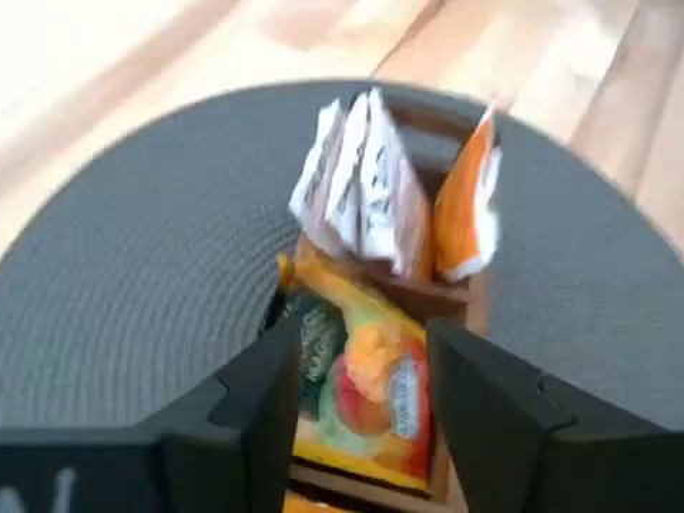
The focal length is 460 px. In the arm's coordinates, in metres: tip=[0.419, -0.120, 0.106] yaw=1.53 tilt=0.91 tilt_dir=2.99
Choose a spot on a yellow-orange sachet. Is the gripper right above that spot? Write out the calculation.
Yellow-orange sachet: at (364, 406)
Spot straight below the gripper: (334, 398)
Gap right in the picture ≈ 0.011 m
Gap up in the picture ≈ -0.002 m
Picture right, in the arm's axes = (cos(yaw), sin(yaw)) = (cos(1.53), sin(1.53)) = (0.041, 0.999)
Picture up, in the arm's axes = (-sin(yaw), cos(yaw)) = (-0.999, 0.041)
Move = gap right × picture right + gap up × picture up = 0.011 × (0.041, 0.999) + (-0.002) × (-0.999, 0.041) = (0.002, 0.011) m
New position = tip + move = (0.419, -0.120) + (0.002, 0.011) = (0.421, -0.109) m
Distance to move = √(0.002² + 0.011²) = 0.011 m
Lined up (within 0.02 m)? 0.011 < 0.02, so yes
